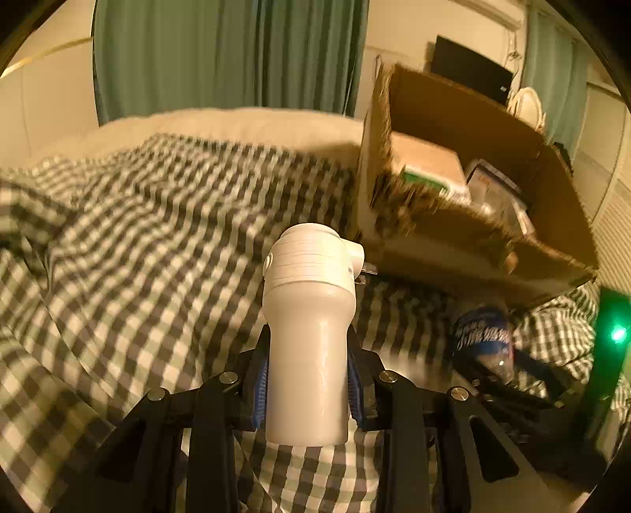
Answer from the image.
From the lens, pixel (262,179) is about 273 millimetres away.
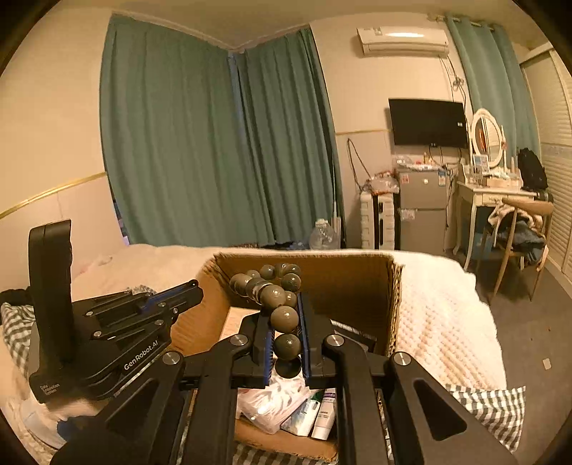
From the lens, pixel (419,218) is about 1422 millimetres away.
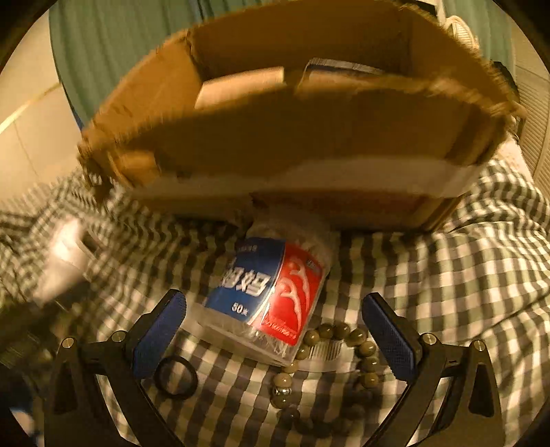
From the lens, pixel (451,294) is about 99 millimetres away.
